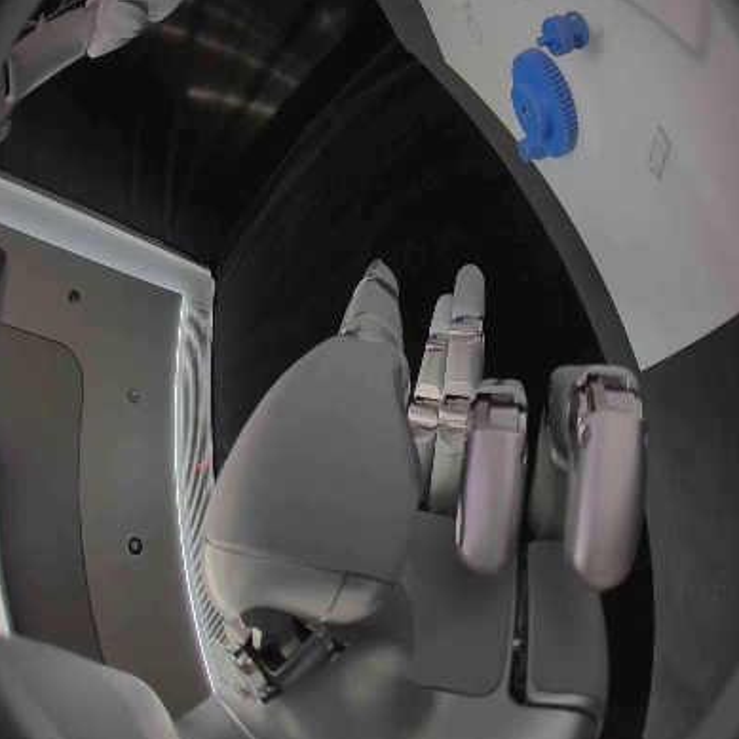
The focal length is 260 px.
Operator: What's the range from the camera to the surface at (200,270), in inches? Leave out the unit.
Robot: 47.1
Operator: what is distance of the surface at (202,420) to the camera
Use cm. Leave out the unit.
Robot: 110.5
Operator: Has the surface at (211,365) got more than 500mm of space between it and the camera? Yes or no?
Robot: yes
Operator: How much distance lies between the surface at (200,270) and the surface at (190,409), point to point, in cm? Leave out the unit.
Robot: 58.9
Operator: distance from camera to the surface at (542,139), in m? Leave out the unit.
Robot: 0.113
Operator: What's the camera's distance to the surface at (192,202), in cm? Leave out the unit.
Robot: 91.3
